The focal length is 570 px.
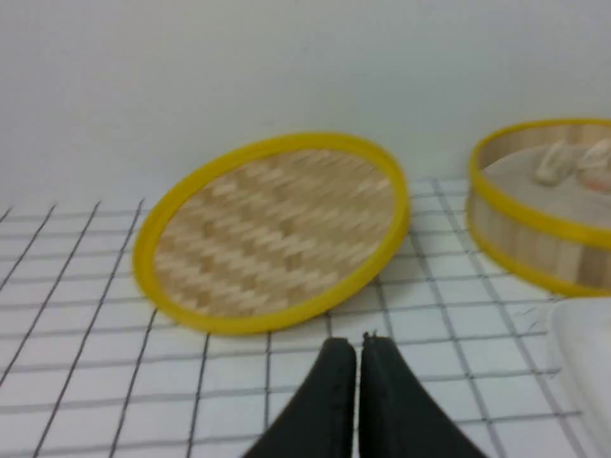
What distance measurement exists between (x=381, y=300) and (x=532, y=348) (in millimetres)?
121

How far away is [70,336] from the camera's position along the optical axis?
1.463 ft

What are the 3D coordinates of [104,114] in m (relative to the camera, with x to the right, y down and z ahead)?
(-0.196, -0.113, 0.584)

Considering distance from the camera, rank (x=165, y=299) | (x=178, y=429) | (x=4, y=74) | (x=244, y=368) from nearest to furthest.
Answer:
(x=178, y=429) → (x=244, y=368) → (x=165, y=299) → (x=4, y=74)

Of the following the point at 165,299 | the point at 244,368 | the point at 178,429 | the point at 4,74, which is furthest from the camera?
the point at 4,74

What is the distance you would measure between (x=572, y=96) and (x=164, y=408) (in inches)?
20.10

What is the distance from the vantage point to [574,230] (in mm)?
428

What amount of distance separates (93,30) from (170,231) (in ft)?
0.64

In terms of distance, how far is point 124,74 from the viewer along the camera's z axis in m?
0.56

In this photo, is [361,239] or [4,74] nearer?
[361,239]

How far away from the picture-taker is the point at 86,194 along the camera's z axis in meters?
0.63

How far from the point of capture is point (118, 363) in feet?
1.37

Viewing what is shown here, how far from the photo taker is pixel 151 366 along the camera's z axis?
41.3 cm

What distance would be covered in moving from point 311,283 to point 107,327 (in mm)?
159

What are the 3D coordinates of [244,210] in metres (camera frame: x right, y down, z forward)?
(-0.057, -0.018, 0.548)

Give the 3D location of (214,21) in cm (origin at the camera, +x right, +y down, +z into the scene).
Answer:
(-8.4, -19.2, 54.4)

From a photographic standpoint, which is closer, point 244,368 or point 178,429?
point 178,429

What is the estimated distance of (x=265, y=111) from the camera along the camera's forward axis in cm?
59.4

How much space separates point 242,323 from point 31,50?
33.2 cm

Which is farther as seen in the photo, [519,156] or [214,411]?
[519,156]

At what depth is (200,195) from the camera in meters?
0.57

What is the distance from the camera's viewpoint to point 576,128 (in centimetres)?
60.2

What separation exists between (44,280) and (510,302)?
15.40 inches
